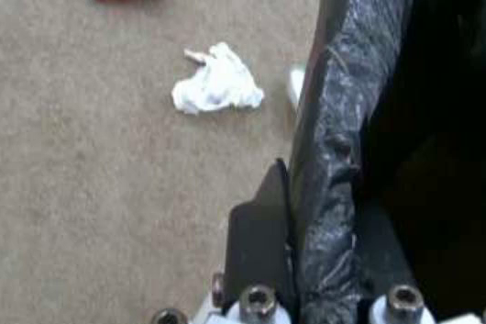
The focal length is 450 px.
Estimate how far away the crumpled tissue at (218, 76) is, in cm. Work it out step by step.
Real span ≈ 9.5 cm
Edge pixels: (176, 82), (251, 73)
Span in pixels = √((251 − 176)² + (82 − 73)²) = 76 px
Depth = focal length × real span ÷ span in pixels = 450 × 9.5 ÷ 76 = 56.2 cm
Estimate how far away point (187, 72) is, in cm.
55.9
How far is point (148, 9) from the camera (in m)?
0.580
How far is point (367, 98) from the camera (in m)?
0.103
